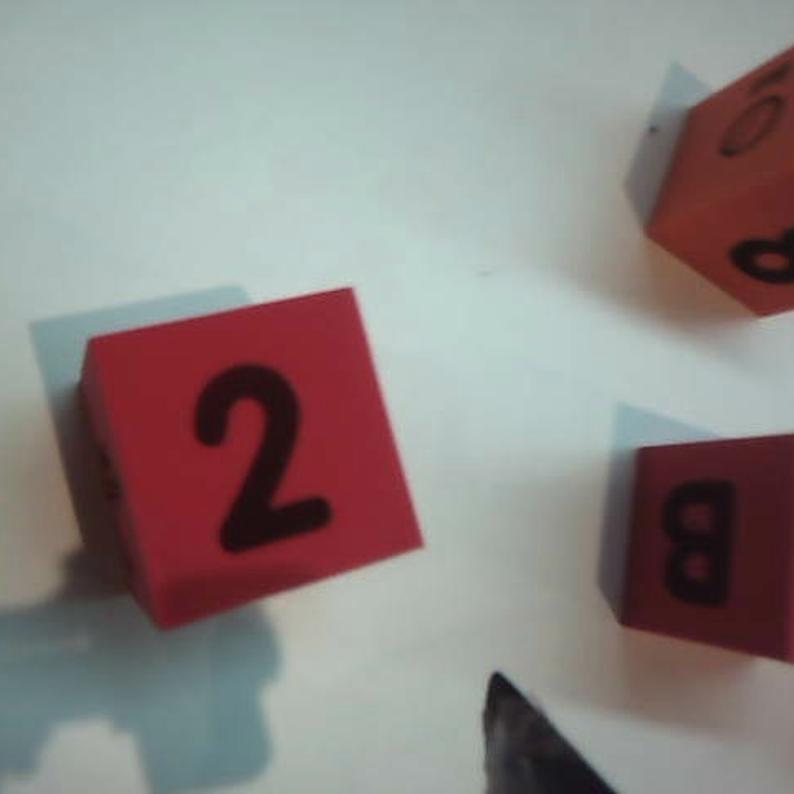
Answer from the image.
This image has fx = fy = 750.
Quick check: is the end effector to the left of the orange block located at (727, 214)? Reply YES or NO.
YES

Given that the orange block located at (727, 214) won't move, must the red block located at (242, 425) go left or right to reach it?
Right

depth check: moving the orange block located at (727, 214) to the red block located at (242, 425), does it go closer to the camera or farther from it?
Closer

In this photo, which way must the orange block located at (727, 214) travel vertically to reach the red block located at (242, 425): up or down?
Down

